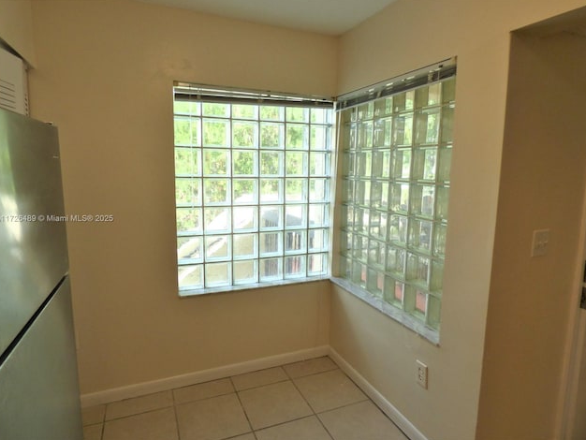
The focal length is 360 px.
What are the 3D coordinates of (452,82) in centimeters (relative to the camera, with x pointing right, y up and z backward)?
(70, 60, -157)

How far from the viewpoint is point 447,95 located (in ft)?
5.21

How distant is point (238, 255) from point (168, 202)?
0.55m

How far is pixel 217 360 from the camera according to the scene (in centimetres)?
231

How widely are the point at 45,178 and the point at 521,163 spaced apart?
1624 millimetres

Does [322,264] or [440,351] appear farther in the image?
[322,264]

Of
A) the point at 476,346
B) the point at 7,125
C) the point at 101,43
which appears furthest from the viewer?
the point at 101,43

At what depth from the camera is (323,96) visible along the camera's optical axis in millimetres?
2295

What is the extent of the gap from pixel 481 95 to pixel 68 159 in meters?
1.93

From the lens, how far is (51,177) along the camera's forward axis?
114 cm

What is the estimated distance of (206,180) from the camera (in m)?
2.14

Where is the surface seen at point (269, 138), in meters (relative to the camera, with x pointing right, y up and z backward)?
(-0.15, 0.52, -2.26)

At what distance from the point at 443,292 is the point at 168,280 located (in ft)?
4.90

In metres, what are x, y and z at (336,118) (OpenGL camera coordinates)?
(0.28, 0.66, -2.34)

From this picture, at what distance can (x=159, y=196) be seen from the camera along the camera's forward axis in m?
2.02

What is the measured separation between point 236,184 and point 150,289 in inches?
31.3

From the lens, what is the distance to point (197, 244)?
7.18 feet

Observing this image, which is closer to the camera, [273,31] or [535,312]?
[535,312]

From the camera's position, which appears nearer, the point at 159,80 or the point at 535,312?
the point at 535,312

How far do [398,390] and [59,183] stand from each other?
1.83 metres

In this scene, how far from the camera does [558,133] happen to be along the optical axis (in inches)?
55.2

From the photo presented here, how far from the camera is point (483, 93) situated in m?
1.36

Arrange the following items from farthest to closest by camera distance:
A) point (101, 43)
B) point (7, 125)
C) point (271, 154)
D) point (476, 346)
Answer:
1. point (271, 154)
2. point (101, 43)
3. point (476, 346)
4. point (7, 125)
